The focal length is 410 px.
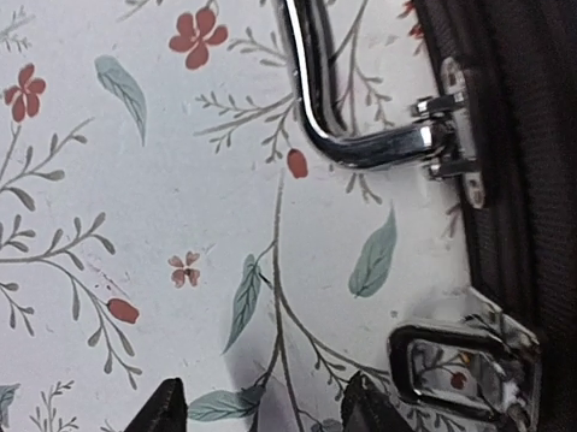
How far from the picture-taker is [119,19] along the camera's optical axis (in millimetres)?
111

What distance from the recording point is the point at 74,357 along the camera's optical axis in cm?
12.2

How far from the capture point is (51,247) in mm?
118

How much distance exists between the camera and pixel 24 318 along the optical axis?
4.78 inches

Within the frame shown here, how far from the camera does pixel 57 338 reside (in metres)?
0.122

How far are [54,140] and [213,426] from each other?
0.107 m

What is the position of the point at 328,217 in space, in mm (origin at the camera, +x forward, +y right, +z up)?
(115, 11, 0)

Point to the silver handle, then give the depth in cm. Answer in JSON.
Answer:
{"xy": [300, 33], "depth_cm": 10.1}

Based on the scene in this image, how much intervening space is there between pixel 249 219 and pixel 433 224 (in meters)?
0.053

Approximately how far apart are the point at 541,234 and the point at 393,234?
49 mm

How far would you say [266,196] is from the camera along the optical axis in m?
0.115

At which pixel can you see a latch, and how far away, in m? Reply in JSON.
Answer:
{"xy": [461, 364], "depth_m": 0.118}

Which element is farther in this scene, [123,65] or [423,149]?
[123,65]

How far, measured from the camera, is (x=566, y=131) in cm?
5.8

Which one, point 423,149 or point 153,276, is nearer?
point 423,149

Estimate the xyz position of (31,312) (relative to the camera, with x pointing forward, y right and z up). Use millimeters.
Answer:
(121, -88, -35)

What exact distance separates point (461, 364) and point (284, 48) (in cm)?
11.1

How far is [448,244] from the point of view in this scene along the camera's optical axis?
0.115 meters
